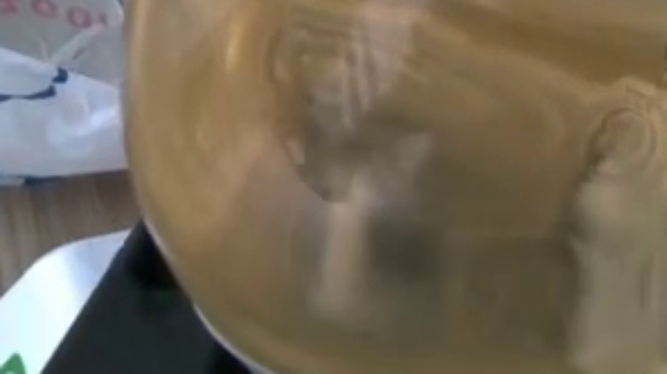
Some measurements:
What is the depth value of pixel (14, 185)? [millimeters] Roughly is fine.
239
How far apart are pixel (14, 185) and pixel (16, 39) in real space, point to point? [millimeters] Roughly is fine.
68
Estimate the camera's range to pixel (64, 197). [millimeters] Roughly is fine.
248
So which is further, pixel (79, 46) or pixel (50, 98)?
pixel (79, 46)
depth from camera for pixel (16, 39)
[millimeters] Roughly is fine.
276
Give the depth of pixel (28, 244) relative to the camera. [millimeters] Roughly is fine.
232
